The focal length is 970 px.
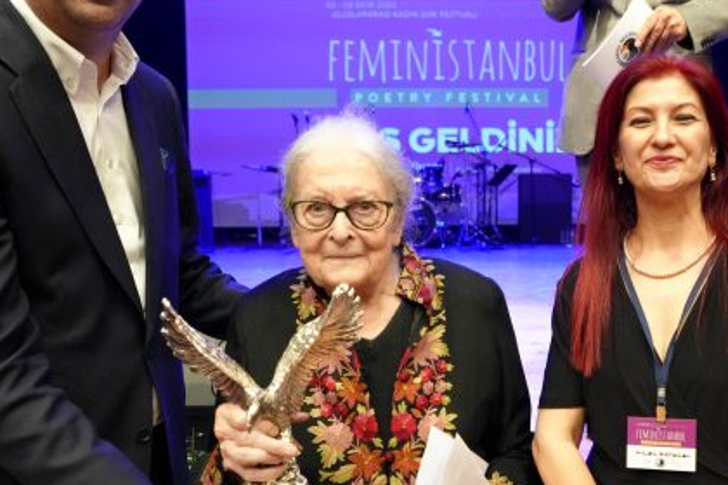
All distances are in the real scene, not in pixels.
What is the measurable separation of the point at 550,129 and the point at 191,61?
3.08 meters

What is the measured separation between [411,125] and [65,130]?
7085 mm

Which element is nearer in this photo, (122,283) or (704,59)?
(122,283)

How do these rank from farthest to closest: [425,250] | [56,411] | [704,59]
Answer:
1. [425,250]
2. [704,59]
3. [56,411]

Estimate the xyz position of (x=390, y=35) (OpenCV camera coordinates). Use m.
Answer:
(0.25, -1.72, 8.23)

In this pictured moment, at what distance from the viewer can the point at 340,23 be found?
8.30 meters

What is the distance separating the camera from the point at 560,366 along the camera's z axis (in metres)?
1.49

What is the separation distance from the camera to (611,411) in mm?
1443

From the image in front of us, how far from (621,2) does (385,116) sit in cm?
605

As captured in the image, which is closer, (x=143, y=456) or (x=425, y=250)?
(x=143, y=456)

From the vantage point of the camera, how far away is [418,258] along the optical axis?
5.06ft

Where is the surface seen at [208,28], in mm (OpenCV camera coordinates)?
(-1251, -1785, 8548)

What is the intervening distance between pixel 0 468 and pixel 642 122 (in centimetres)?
100

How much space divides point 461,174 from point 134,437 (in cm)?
717

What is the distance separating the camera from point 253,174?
872cm

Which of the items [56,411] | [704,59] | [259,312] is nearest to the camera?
[56,411]

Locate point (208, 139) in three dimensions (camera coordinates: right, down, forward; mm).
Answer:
(-1287, -877, 8733)

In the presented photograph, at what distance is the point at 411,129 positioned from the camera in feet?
27.4

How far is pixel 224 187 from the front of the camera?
881 centimetres

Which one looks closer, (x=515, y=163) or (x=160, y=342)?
(x=160, y=342)

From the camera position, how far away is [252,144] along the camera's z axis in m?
8.70

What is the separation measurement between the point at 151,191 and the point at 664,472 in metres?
0.87

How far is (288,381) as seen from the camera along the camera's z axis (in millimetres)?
1265
